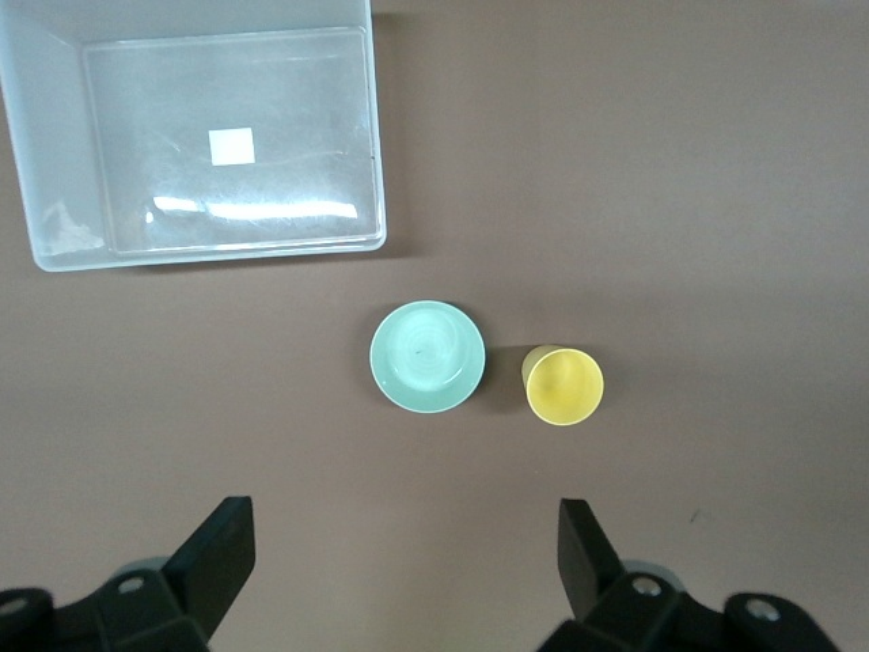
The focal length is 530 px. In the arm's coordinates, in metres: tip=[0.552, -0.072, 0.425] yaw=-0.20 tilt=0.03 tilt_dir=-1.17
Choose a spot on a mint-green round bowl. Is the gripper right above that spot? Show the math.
Mint-green round bowl: at (427, 347)
Spot straight below the gripper: (423, 345)
Error right in the image ≈ 0.005 m
Error up in the image ≈ -0.002 m
Image right, in the arm's axes = (cos(yaw), sin(yaw)) = (cos(-0.20), sin(-0.20)) = (0.980, -0.199)
Image up, in the arm's axes = (-sin(yaw), cos(yaw)) = (0.199, 0.980)
Move = error right * image right + error up * image up = 0.005 * (0.980, -0.199) + (-0.002) * (0.199, 0.980) = (0.005, -0.003) m
Goal = tip + move = (0.552, -0.072) + (0.005, -0.003) = (0.557, -0.075) m
Length of the move = sqrt(0.005^2 + (-0.003)^2) = 0.006 m
Lined up (within 0.02 m)? 0.006 < 0.02, so yes
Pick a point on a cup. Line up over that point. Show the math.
Cup: at (562, 376)
Spot straight below the gripper: (423, 345)
Error right in the image ≈ 0.153 m
Error up in the image ≈ -0.037 m
Image right, in the arm's axes = (cos(yaw), sin(yaw)) = (cos(-0.20), sin(-0.20)) = (0.980, -0.199)
Image up, in the arm's axes = (-sin(yaw), cos(yaw)) = (0.199, 0.980)
Move = error right * image right + error up * image up = 0.153 * (0.980, -0.199) + (-0.037) * (0.199, 0.980) = (0.143, -0.067) m
Goal = tip + move = (0.552, -0.072) + (0.143, -0.067) = (0.695, -0.139) m
Length of the move = sqrt(0.143^2 + (-0.067)^2) = 0.158 m
Lined up already (within 0.02 m)? 0.158 >= 0.02, so no
